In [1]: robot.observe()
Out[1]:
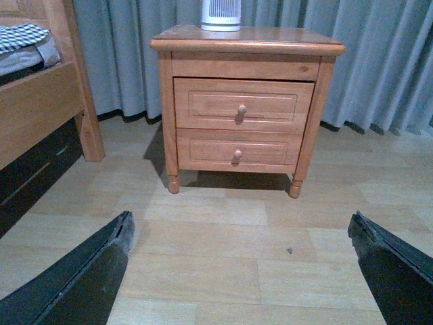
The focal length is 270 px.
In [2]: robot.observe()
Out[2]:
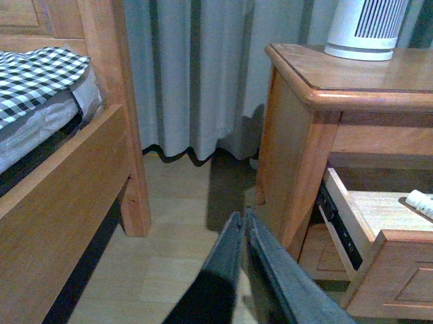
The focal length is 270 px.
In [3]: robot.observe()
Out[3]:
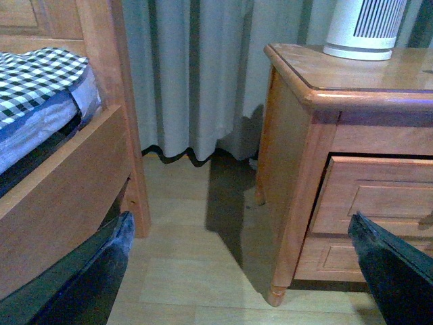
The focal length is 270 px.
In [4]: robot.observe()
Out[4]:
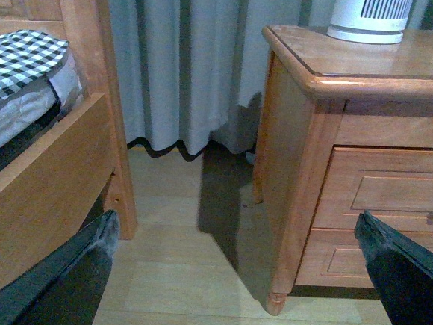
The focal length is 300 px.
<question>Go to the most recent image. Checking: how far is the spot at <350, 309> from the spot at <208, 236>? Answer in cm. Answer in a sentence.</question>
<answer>That's roughly 35.3 centimetres.</answer>
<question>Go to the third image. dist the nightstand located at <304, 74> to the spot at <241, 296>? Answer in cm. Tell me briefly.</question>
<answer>Best guess: 49.1 centimetres.</answer>
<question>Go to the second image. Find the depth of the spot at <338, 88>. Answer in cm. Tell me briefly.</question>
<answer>Somewhere near 33.3 centimetres.</answer>
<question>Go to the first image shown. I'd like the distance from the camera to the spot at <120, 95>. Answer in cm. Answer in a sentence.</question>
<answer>I'd estimate 122.6 centimetres.</answer>
